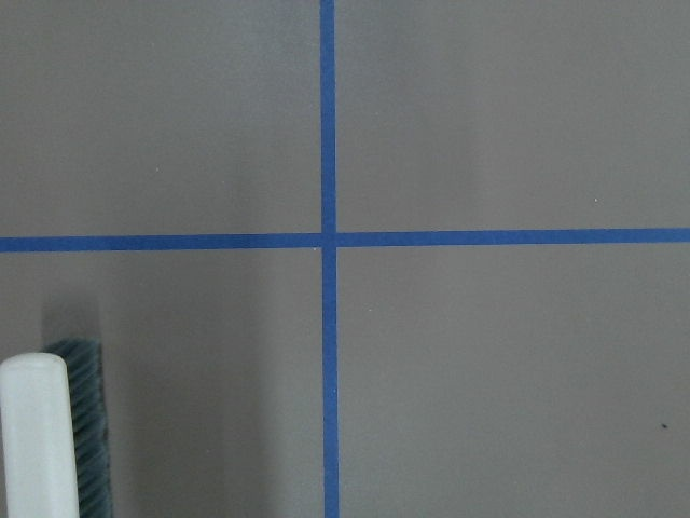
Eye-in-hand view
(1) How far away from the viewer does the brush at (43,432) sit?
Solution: 27.8 cm
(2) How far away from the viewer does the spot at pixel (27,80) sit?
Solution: 33.2 cm
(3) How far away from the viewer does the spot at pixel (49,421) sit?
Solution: 27.8 cm
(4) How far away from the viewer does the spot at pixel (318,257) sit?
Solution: 33.7 cm
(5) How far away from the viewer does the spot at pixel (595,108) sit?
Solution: 34.3 cm
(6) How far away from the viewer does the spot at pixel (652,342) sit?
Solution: 34.3 cm
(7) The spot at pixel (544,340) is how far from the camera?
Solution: 34.1 cm
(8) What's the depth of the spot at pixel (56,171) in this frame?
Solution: 33.2 cm
